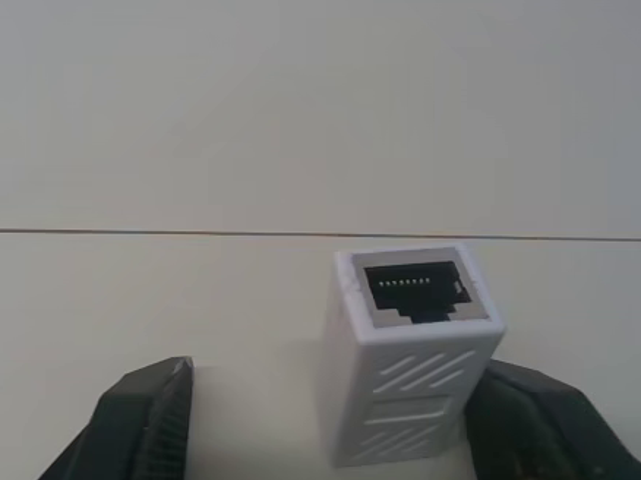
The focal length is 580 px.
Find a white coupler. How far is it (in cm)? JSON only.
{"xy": [413, 354], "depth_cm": 7.7}
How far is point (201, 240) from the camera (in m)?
0.120
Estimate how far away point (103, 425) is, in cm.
7.0
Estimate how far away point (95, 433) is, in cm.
6.9
